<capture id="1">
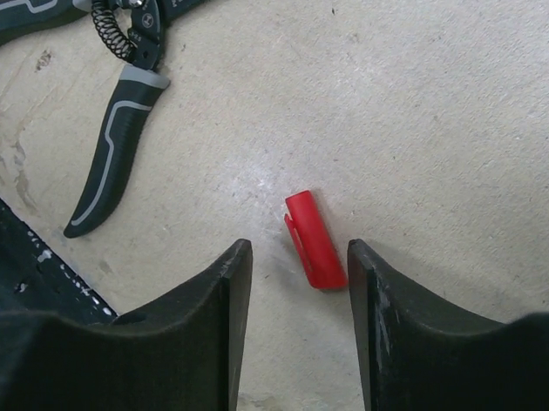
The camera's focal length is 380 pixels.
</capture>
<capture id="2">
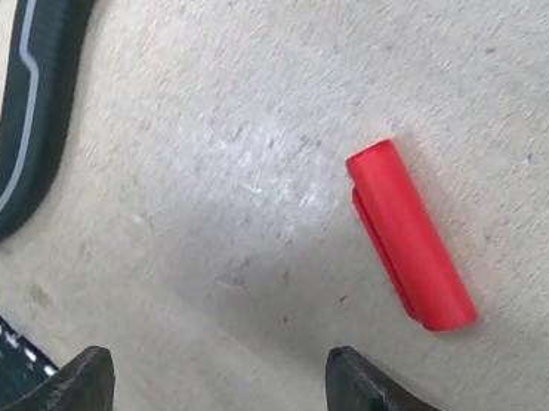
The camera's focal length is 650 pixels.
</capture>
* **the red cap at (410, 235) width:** 1.3cm.
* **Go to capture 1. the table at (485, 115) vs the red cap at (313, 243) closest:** The table.
